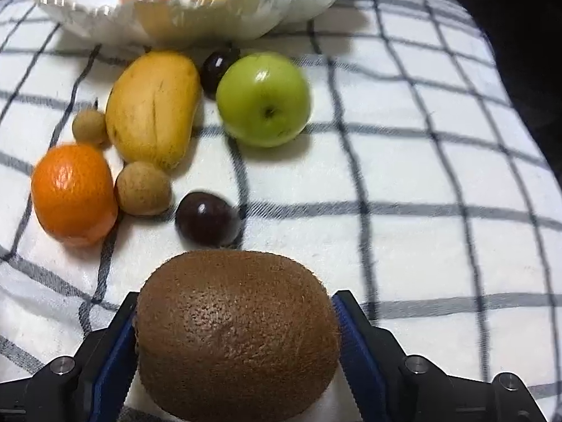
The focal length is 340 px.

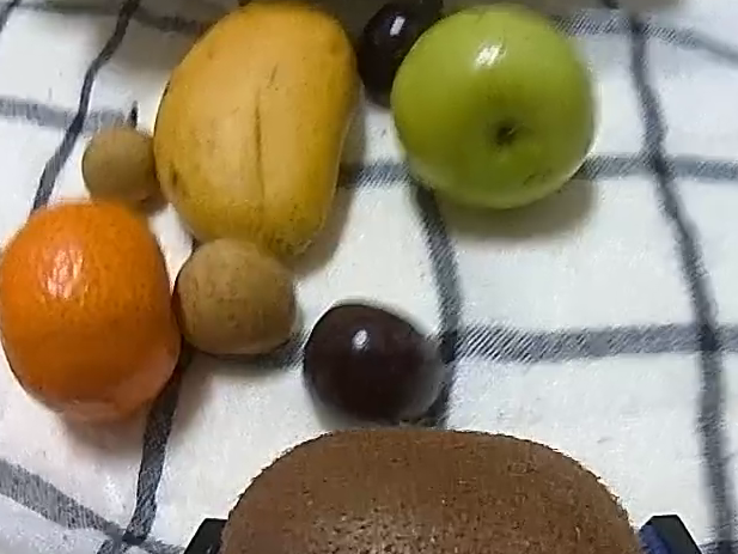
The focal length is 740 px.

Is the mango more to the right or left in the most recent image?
left
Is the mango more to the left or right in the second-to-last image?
left
